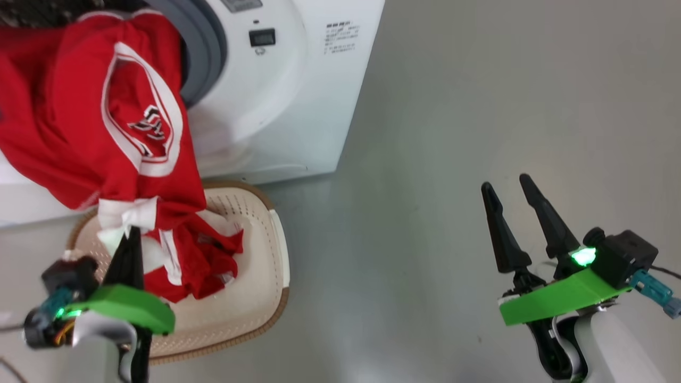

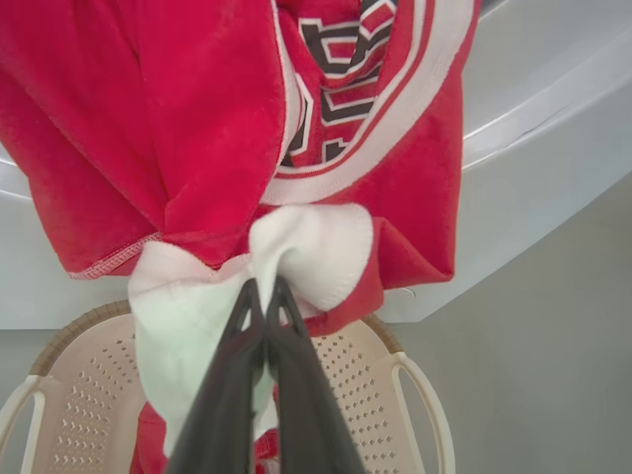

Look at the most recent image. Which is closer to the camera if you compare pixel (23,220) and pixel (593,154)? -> pixel (23,220)
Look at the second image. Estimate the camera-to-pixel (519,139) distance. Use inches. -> 7.3
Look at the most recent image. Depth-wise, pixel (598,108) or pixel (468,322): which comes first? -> pixel (598,108)
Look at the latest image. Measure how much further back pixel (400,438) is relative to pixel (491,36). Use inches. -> 3.4
